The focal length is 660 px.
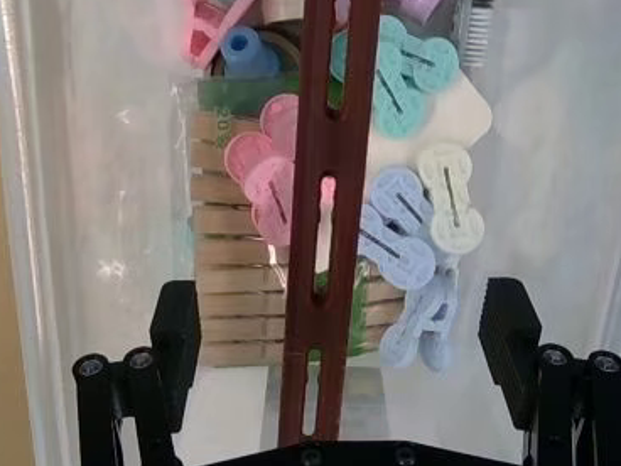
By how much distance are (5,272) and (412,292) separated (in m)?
0.259

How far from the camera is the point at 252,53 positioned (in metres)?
0.327

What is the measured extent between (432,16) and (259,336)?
192 millimetres

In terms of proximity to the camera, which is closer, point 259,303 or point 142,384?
point 142,384

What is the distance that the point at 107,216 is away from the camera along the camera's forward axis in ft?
1.254

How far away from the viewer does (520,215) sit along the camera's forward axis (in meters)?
0.359

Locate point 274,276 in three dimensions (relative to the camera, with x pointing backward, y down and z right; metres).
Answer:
(-0.358, 0.023, -0.020)

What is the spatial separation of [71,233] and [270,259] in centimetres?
12.2

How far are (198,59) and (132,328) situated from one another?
17.2cm

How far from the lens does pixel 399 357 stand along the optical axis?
36.8 cm

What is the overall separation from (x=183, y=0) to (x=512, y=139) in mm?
185

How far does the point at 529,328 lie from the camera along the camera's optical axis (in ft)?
0.537

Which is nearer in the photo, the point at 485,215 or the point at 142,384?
the point at 142,384

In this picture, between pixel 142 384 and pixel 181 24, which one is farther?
pixel 181 24

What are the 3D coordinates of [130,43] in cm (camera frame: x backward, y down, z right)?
(-34.6, -10.0, -9.5)

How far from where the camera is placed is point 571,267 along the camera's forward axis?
0.369 m

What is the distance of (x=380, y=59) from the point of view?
1.056ft

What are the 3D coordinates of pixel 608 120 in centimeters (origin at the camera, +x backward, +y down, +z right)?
(-34.6, -5.8, 15.5)

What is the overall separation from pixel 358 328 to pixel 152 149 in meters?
0.151

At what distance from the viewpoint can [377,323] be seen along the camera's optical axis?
36.7 centimetres

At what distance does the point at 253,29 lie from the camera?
33.3 centimetres
